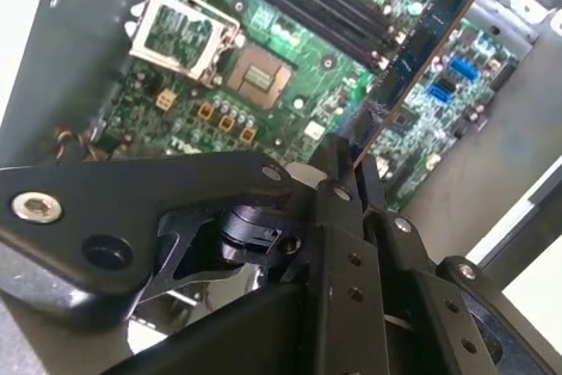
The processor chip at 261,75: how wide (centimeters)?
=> 4.0 cm
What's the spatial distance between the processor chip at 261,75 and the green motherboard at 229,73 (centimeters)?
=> 2.4 cm
